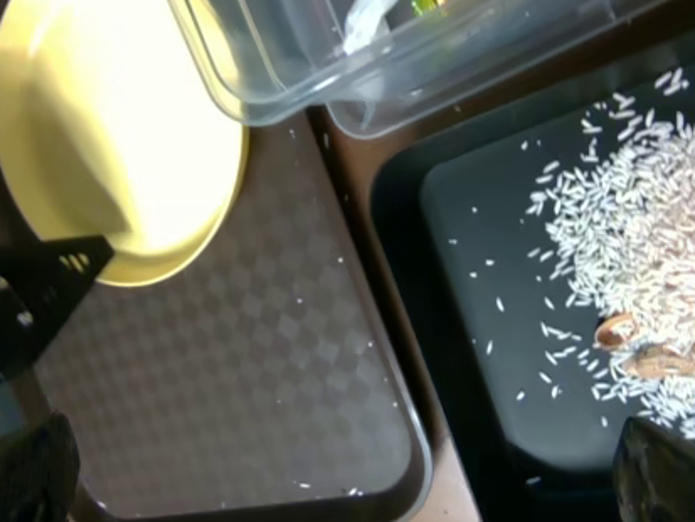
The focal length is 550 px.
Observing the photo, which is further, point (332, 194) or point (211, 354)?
point (211, 354)

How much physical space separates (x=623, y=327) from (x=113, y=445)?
0.33 m

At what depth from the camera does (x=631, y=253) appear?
0.723ft

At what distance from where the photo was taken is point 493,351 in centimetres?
25.4

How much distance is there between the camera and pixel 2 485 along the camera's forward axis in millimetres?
74

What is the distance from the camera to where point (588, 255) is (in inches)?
8.96

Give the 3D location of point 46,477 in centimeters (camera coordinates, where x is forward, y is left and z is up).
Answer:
(8.5, 4.8, -3.5)

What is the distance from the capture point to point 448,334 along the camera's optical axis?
0.25 metres

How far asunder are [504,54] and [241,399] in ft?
0.76

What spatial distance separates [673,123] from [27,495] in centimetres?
22.8

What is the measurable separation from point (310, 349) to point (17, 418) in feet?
0.87

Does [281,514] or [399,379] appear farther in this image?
[281,514]

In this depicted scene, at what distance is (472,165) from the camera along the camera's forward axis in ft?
0.78

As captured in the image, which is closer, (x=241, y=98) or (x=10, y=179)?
(x=241, y=98)

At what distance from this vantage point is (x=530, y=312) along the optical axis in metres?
0.24

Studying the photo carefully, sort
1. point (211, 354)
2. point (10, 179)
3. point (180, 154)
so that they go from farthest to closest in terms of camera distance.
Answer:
point (10, 179), point (211, 354), point (180, 154)

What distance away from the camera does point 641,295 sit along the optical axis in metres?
0.22

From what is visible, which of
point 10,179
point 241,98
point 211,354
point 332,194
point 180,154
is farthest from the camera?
point 10,179

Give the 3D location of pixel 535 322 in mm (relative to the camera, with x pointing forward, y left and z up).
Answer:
(243, -83, -27)

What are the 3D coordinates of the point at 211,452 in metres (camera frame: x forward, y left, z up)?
(0.341, 0.086, -0.120)

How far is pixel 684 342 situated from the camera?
0.22 m

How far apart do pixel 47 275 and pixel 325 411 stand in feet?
0.53
